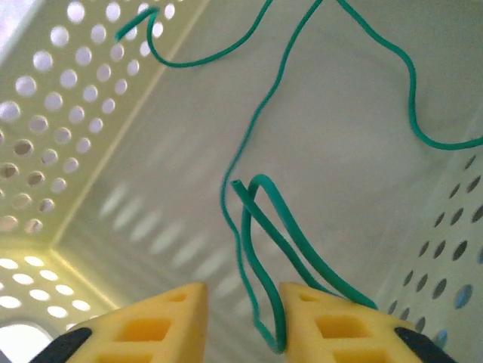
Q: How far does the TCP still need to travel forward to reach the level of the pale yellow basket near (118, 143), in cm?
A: 12.6
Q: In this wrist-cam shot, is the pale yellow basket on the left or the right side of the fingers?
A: left
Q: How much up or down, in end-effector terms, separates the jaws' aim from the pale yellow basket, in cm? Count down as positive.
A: -1.0
